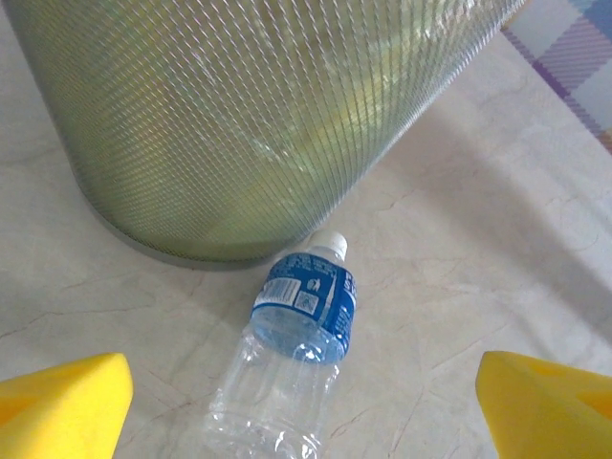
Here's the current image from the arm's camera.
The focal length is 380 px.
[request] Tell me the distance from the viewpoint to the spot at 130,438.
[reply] 21 centimetres
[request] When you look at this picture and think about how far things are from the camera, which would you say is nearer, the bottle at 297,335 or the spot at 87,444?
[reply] the spot at 87,444
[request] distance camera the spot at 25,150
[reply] 27 centimetres
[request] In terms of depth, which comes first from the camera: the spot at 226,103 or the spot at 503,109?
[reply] the spot at 226,103
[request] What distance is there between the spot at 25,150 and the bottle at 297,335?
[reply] 24 centimetres
